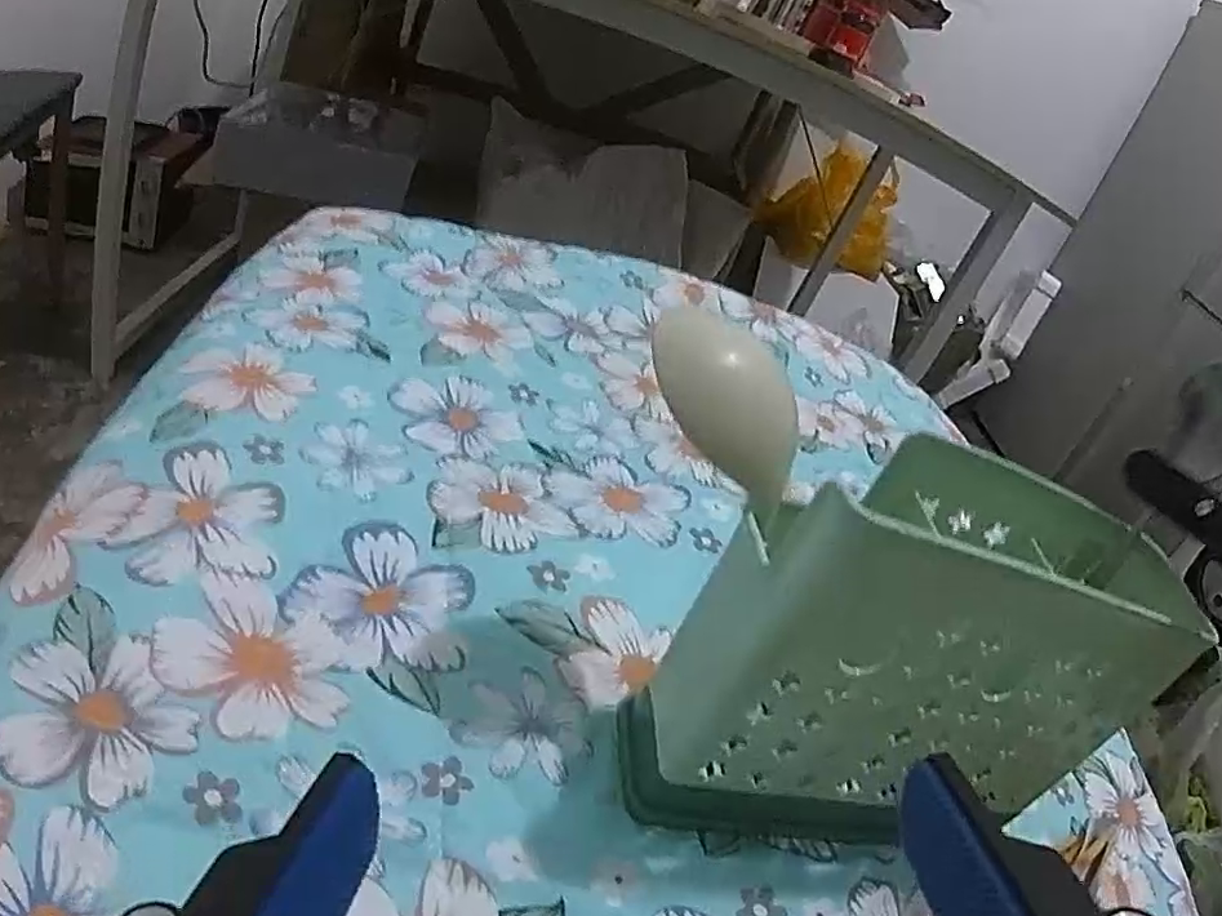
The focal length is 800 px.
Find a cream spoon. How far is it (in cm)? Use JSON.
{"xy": [728, 409], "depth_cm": 21.5}
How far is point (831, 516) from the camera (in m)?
0.188
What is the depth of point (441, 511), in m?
0.330
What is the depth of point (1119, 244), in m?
1.749
